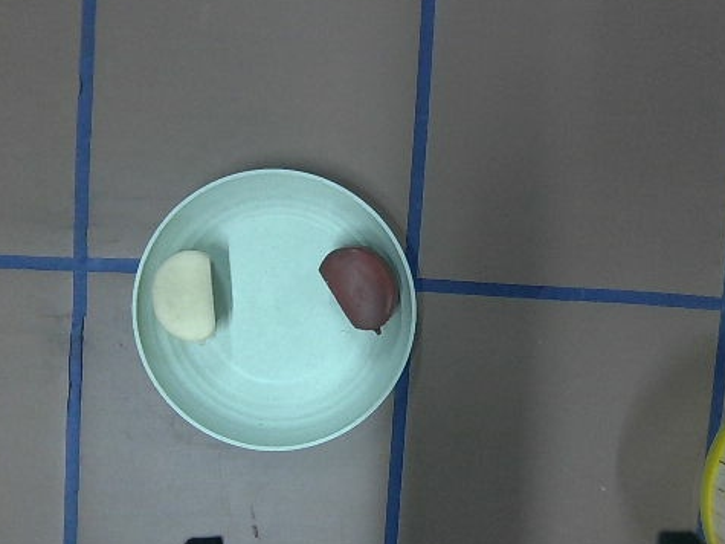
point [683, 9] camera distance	522 millimeters
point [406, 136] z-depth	526 millimeters
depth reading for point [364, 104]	525 millimeters
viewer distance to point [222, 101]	525 millimeters
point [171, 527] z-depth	537 millimeters
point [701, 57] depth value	523 millimeters
